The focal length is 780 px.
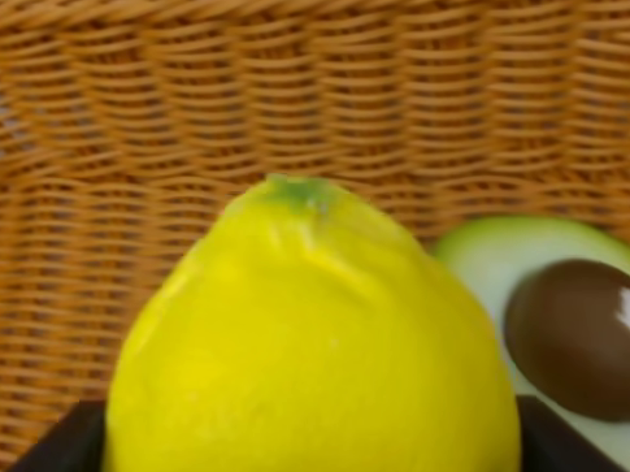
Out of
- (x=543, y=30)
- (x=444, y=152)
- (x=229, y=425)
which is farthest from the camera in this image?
(x=444, y=152)

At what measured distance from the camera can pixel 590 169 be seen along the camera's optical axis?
0.781ft

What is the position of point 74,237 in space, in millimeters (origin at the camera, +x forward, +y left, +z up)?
(255, 79, 0)

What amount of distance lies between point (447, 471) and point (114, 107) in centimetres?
18.7

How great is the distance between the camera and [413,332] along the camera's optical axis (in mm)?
92

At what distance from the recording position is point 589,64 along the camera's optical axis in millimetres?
218

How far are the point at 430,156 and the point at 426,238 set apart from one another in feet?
0.083

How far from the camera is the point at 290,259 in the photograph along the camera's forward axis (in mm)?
96

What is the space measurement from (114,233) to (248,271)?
0.167 m

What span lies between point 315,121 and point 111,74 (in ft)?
0.207

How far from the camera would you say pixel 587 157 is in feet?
0.780

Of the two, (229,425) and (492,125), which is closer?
(229,425)

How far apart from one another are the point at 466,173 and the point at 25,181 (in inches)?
5.80

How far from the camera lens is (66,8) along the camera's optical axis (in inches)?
8.75

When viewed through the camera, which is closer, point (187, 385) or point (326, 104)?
point (187, 385)

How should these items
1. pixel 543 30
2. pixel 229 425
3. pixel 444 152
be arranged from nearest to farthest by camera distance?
pixel 229 425
pixel 543 30
pixel 444 152

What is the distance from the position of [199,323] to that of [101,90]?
0.542 feet

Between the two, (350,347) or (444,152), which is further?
(444,152)

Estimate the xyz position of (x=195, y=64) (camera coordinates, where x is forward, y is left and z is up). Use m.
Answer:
(0.229, 0.035, 0.050)

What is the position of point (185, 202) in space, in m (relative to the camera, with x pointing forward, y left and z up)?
(0.256, 0.043, 0.011)

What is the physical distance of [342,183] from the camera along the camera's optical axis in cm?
24.8

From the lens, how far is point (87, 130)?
25.2cm

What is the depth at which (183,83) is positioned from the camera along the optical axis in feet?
0.770
